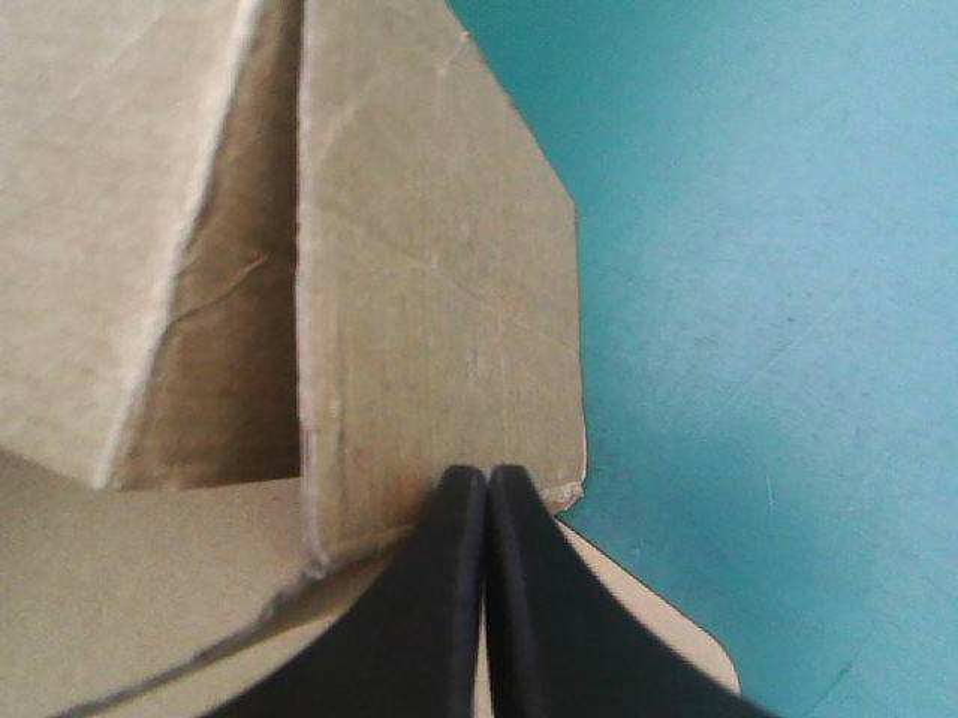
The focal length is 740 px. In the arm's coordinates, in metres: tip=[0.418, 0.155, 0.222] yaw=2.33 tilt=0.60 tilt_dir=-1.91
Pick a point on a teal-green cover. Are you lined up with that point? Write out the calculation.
Teal-green cover: pixel (753, 153)
Where the gripper would land if lowered vertically: (596, 485)
Error right in the image ≈ 0.054 m
Error up in the image ≈ 0.113 m
Image right, in the arm's axes = (cos(yaw), sin(yaw)) = (cos(2.33), sin(2.33)) = (-0.688, 0.725)
Image up, in the arm's axes = (-sin(yaw), cos(yaw)) = (-0.725, -0.688)
Move = error right × image right + error up × image up = 0.054 × (-0.688, 0.725) + 0.113 × (-0.725, -0.688) = (-0.119, -0.039) m
New position = tip + move = (0.418, 0.155) + (-0.119, -0.039) = (0.299, 0.116) m
Length of the move = √((-0.119)² + (-0.039)²) = 0.125 m
Lined up (within 0.02 m)? 0.125 ≥ 0.02, so no
